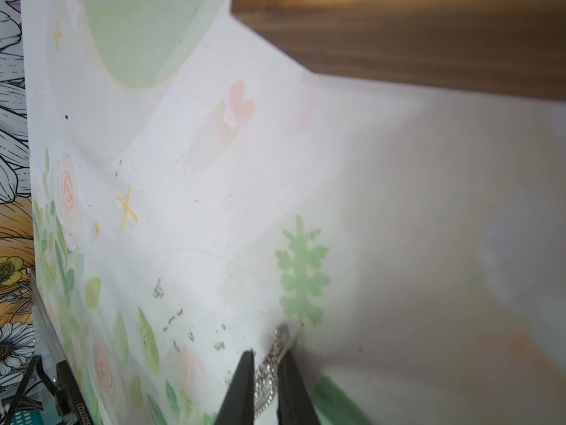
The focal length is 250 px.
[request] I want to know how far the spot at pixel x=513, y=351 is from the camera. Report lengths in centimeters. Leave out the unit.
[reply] 6.0
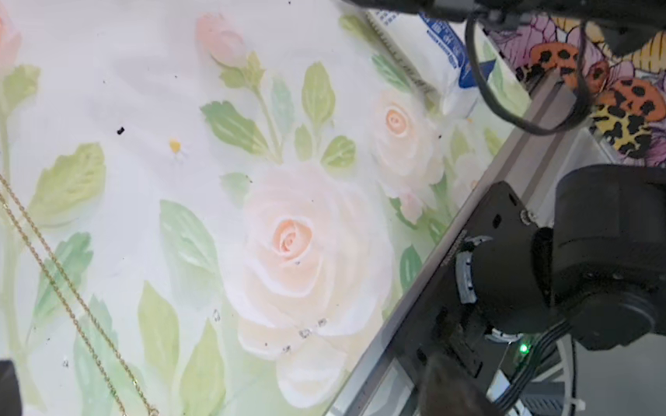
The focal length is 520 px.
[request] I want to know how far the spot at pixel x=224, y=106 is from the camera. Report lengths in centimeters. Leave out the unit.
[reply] 34.2
